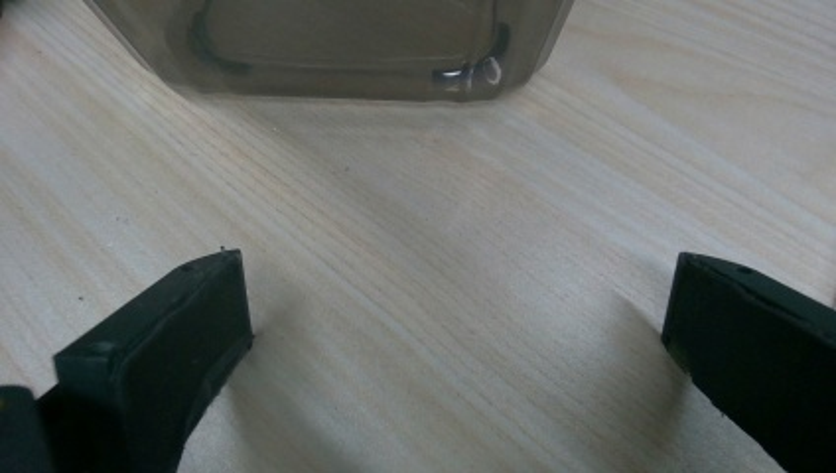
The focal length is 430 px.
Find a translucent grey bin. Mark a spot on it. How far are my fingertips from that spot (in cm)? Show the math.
Where the fingertips would meet: pixel (451, 261), depth ~ 11.2 cm
Translucent grey bin: pixel (401, 50), depth ~ 14.0 cm
Ahead = object depth - fingertip depth = 14.0 - 11.2 = 2.8 cm
Right of the fingertips ~ -1.4 cm
Down from the fingertips ~ -6.7 cm
Total distance = sqrt(ahead**2 + right**2 + down**2) = sqrt(2.8**2 + (-1.4)**2 + (-6.7)**2) = 7.4 cm
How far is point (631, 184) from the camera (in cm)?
11.7
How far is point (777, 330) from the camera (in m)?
0.061
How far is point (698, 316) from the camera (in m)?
0.076
